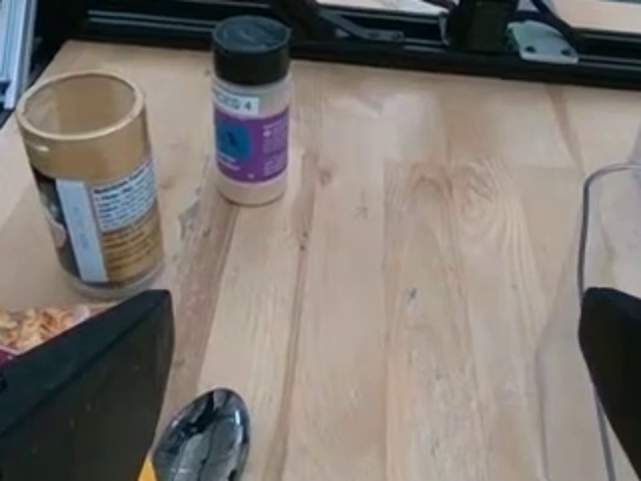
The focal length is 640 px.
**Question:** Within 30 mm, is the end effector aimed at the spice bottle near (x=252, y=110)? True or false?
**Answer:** False.

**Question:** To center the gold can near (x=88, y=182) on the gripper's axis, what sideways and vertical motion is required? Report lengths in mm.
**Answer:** Left 115 mm, down 40 mm.

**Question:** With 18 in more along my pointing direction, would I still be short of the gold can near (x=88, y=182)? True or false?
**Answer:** False.

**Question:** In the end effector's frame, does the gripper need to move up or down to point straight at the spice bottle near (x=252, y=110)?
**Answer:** Down.

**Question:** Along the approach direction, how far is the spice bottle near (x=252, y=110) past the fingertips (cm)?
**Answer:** Approximately 26.7 cm.

